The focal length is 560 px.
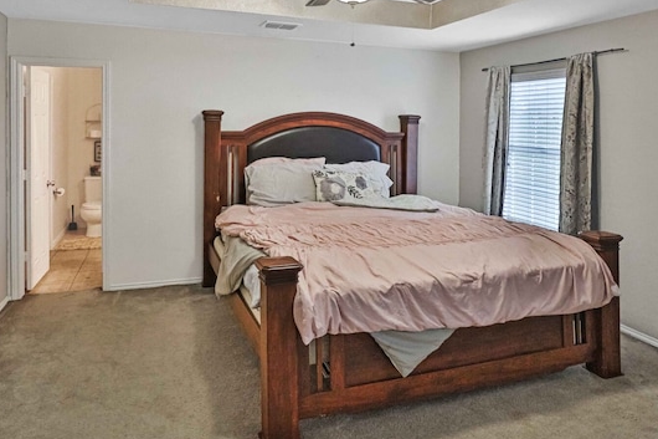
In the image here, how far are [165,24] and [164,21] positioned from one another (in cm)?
10

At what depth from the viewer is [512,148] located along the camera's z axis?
514 centimetres

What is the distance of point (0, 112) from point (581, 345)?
427 centimetres

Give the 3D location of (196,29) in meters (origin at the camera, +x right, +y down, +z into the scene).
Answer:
(-1.10, -1.58, 4.65)

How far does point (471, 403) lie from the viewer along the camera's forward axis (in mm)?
2851

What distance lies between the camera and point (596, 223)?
4.25 metres

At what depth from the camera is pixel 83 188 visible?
7.61m

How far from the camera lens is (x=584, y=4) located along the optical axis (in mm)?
3599

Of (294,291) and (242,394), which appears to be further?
(242,394)

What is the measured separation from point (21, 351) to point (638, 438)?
3412 millimetres

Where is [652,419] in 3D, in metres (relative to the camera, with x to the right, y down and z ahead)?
(1.54, 0.95, 2.71)

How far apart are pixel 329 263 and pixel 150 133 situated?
8.78 ft

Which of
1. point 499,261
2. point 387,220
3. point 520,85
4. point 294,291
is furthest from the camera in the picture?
point 520,85

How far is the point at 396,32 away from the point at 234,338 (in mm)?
2848

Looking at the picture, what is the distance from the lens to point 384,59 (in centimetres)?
550

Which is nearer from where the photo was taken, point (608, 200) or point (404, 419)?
point (404, 419)

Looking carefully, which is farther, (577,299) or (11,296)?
(11,296)

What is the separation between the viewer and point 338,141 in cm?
527

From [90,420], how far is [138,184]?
2491 mm

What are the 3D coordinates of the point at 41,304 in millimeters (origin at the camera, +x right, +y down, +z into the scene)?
(-2257, 662, 4389)

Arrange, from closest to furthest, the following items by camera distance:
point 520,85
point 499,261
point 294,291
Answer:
point 294,291 < point 499,261 < point 520,85

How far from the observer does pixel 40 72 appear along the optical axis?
4.92m

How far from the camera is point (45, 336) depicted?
3717 mm
